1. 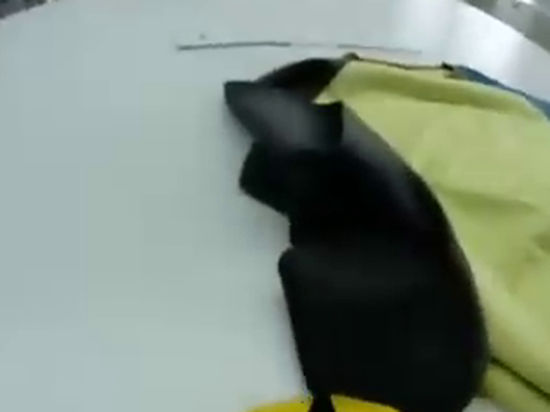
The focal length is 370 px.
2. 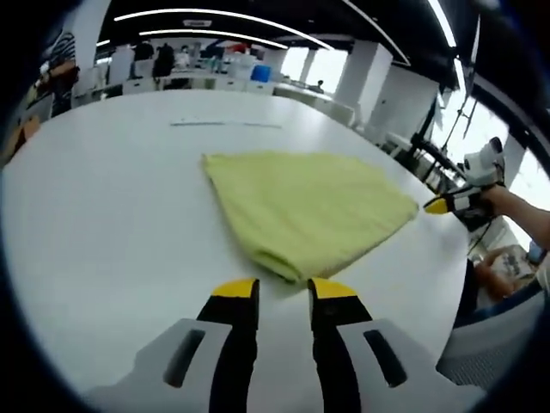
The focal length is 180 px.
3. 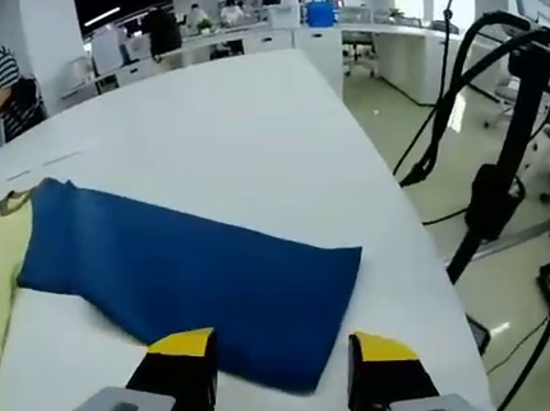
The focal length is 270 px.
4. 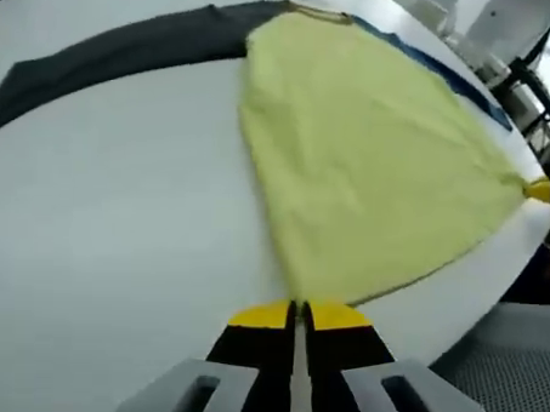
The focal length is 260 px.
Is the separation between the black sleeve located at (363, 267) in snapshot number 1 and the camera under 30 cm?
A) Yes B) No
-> A
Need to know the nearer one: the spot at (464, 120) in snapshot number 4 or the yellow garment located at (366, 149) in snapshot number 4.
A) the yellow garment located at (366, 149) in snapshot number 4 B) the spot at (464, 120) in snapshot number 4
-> A
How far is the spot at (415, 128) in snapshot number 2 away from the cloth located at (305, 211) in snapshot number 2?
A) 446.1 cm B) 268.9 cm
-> A
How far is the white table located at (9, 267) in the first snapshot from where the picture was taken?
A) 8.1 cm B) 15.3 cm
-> B
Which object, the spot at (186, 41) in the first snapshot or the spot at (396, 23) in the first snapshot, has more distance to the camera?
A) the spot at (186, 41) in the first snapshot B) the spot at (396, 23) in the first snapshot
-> B
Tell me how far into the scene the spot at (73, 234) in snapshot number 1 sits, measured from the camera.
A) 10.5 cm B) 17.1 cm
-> B
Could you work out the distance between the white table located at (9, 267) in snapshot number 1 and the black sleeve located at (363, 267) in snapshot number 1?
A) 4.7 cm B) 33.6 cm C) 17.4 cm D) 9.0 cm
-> C
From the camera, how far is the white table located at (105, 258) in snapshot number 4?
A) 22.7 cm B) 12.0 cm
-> B
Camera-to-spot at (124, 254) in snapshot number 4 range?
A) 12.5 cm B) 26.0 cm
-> A
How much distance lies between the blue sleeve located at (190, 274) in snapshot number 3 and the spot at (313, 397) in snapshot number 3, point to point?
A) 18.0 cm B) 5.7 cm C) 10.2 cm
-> C
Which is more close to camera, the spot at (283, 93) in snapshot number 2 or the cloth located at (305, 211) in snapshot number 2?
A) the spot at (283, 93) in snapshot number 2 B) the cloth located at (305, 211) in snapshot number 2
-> B
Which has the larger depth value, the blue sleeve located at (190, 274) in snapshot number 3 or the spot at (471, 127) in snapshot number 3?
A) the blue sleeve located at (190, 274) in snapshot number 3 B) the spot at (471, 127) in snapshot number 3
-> B
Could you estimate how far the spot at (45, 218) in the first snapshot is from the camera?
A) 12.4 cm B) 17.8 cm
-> B
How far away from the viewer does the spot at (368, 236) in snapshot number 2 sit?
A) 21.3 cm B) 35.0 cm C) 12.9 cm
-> A
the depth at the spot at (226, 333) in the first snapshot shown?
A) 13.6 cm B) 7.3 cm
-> A
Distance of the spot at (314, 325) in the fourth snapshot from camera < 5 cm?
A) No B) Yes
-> A
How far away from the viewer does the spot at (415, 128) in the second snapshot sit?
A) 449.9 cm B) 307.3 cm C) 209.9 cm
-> B
